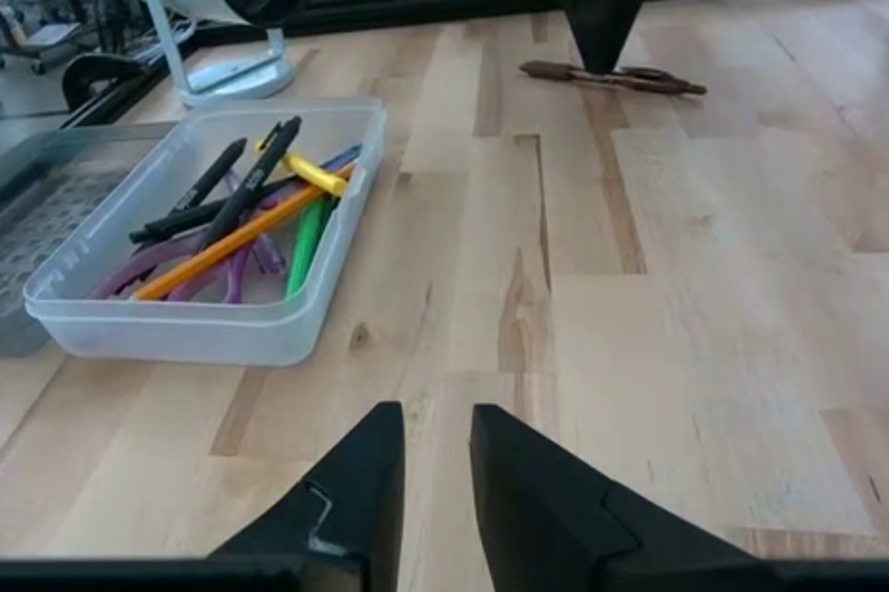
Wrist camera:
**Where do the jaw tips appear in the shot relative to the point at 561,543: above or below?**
Above

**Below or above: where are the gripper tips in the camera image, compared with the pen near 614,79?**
Below

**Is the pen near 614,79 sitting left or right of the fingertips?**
Right

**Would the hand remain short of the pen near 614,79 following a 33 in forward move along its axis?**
No

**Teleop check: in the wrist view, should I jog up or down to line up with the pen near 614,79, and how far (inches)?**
Up 2.7 in

